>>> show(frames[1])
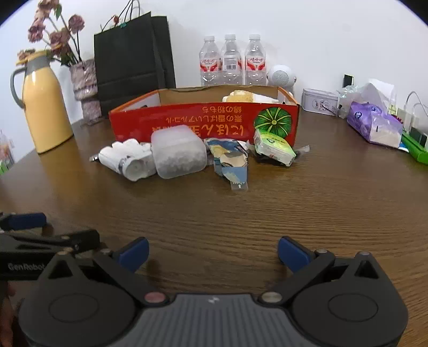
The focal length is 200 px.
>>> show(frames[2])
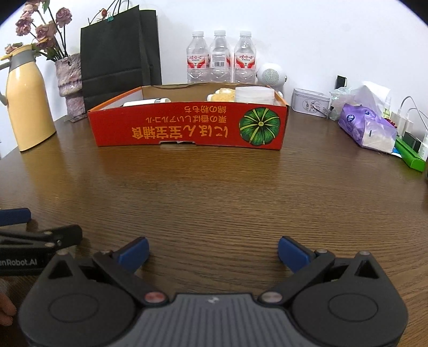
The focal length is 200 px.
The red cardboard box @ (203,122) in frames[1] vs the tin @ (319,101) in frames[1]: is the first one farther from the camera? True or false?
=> false
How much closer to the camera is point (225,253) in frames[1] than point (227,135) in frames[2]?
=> 12 centimetres
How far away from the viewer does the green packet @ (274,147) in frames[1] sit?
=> 23 centimetres
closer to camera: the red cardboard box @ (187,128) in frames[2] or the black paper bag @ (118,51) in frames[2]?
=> the red cardboard box
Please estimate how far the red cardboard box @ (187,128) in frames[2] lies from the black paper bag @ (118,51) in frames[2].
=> 41 centimetres
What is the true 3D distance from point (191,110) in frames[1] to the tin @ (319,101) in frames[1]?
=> 40 centimetres
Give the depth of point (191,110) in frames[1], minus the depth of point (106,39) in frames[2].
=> -10 centimetres
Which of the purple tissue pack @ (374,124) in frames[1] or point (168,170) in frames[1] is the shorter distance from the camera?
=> point (168,170) in frames[1]
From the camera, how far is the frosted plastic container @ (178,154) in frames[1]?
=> 23 centimetres
